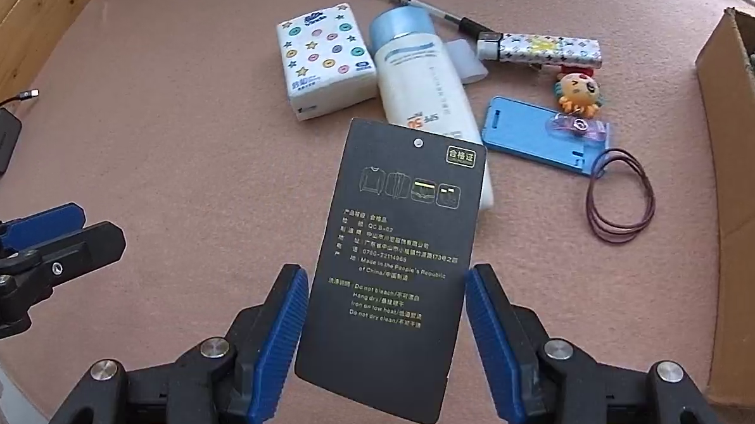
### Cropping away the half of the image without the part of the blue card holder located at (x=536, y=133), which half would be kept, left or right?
right

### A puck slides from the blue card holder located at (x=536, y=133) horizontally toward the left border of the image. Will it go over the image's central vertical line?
yes

